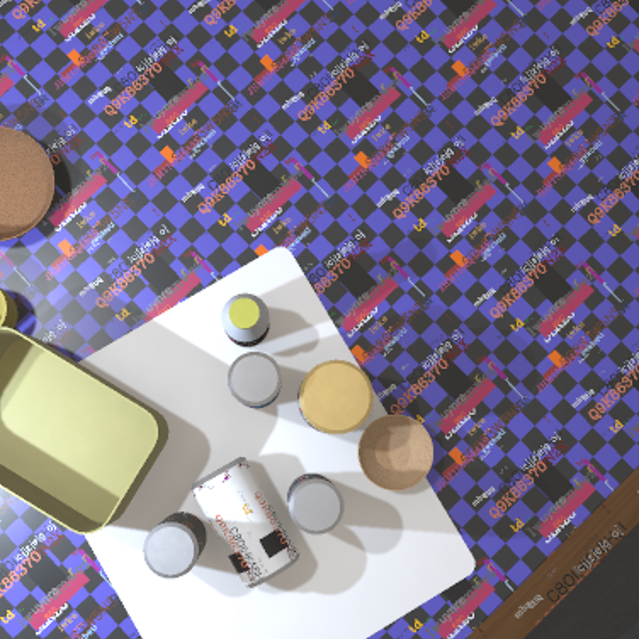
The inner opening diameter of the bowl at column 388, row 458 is 3.1 inches.
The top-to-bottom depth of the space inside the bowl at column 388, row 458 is 1.0 inches.
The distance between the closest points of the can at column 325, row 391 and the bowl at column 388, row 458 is 0.4 inches.
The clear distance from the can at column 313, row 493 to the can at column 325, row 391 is 1.7 inches.
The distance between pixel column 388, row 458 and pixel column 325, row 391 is 5.8 inches.
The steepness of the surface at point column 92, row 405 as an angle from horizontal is 0 deg.
